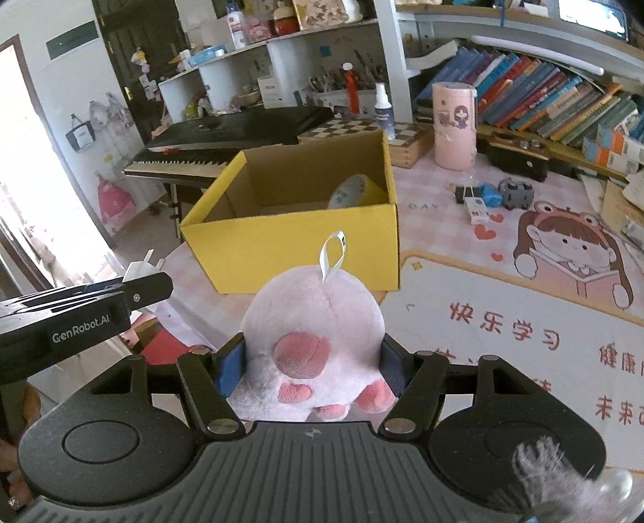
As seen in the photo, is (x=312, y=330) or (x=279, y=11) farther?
(x=279, y=11)

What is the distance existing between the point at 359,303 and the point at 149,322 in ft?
4.000

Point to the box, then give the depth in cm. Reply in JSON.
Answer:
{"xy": [297, 245], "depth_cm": 30.8}

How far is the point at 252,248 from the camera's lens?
324 millimetres

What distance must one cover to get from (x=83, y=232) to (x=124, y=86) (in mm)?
1376

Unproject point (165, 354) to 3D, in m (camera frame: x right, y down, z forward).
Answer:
(-0.516, 0.311, 0.942)

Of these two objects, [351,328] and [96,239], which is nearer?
[351,328]

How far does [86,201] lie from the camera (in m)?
1.939

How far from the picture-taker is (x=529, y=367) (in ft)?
0.742

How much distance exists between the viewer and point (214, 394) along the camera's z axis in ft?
0.224

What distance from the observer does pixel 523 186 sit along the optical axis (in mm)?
371

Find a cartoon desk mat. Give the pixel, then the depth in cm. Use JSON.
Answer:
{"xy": [523, 305], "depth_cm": 27.6}

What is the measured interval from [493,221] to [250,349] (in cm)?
41.6

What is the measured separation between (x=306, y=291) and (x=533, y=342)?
0.901 feet

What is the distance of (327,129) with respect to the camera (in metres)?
0.665

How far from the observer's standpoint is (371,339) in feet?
0.371

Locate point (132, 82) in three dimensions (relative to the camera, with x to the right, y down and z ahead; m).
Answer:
(-1.400, -1.437, 1.702)

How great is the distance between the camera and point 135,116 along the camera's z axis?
2.003 m

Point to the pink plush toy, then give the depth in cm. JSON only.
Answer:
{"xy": [318, 342], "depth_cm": 10.5}

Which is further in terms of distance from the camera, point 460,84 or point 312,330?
point 460,84
